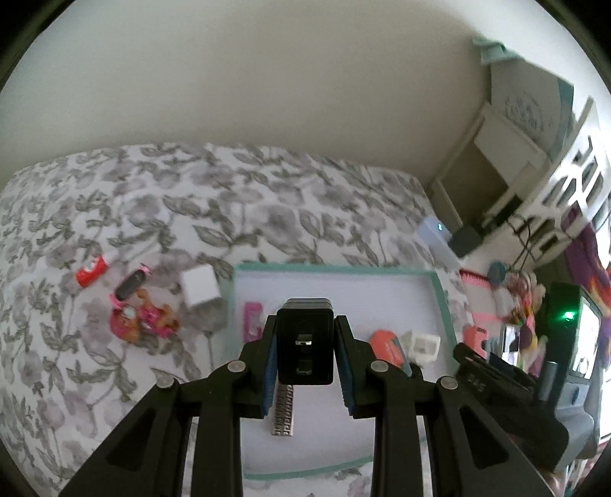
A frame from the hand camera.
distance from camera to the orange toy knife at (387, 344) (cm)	24.4
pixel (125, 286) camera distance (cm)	19.6
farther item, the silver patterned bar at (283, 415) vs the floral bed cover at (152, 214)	floral bed cover
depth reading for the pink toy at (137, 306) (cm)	21.3
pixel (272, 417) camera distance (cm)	20.1
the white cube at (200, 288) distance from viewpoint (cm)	24.0
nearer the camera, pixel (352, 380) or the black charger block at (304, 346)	pixel (352, 380)
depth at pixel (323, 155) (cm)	50.3
